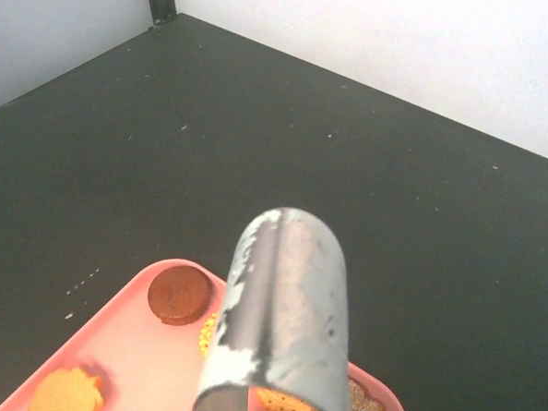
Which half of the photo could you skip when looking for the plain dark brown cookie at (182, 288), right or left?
right
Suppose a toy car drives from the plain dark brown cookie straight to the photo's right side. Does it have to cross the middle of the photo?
yes
